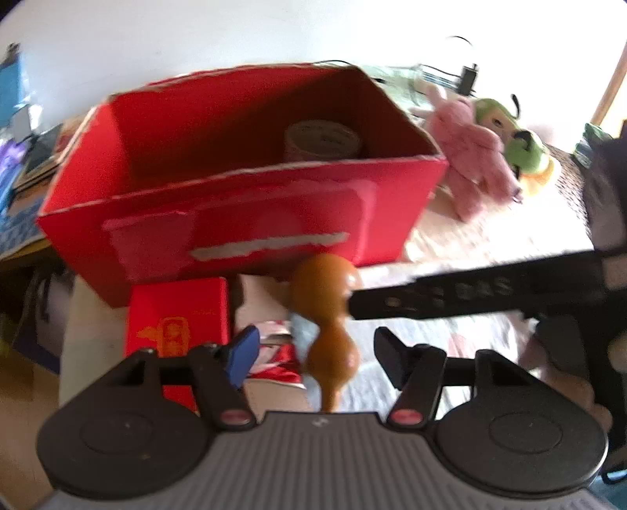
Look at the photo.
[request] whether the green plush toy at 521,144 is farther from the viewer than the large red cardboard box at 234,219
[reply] Yes
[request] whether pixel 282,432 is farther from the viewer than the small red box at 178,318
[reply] No
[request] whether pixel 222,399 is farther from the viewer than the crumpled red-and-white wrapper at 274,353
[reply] No
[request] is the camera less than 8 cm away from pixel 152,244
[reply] No
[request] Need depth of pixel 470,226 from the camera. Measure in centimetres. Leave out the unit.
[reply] 33.3
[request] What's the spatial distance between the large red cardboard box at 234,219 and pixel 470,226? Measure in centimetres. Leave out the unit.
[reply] 28.7
